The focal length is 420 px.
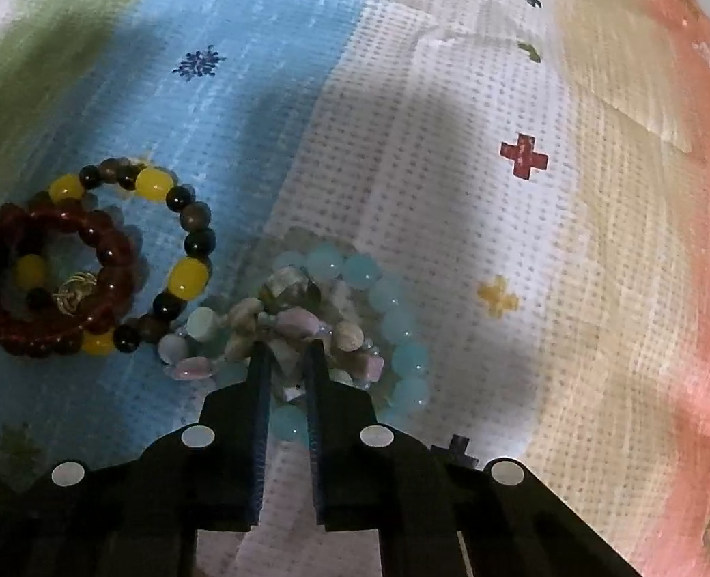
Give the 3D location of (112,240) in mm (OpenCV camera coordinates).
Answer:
(-82, -16, 126)

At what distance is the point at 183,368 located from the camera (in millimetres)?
122

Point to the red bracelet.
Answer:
(110, 240)

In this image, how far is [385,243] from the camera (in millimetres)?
140

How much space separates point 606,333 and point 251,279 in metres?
0.135

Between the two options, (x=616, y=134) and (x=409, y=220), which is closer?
(x=409, y=220)

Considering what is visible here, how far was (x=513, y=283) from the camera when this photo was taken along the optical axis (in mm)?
142

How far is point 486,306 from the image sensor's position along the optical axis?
139 mm

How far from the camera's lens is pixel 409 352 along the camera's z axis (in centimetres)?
13.2

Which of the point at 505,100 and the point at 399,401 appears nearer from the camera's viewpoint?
the point at 399,401

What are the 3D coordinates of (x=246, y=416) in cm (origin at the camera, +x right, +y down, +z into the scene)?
(-2.3, 2.9, 8.8)

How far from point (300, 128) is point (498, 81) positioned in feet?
0.297

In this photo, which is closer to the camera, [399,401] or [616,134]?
[399,401]

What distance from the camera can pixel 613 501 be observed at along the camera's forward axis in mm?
129

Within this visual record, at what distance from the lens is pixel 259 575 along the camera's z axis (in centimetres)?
11.3

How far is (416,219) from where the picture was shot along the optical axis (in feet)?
0.470

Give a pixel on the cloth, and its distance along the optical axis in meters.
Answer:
[568, 83], 0.166 meters

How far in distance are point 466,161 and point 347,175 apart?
0.151 ft

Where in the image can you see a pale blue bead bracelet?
(398, 320)

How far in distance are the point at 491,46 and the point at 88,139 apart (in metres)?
0.184
